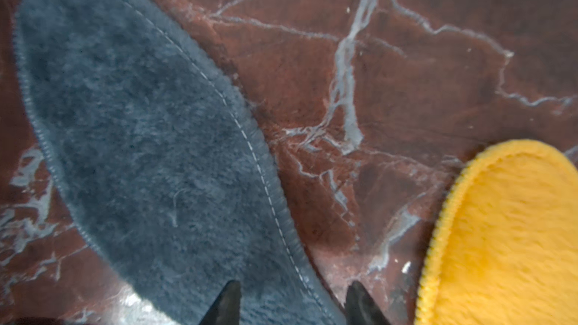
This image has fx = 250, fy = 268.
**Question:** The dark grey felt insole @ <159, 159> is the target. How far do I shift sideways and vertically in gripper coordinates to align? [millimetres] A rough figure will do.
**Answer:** 54 millimeters to the left, 39 millimeters up

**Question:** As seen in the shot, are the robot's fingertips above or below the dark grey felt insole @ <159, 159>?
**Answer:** below

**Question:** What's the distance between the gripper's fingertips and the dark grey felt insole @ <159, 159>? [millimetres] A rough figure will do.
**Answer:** about 71 millimeters

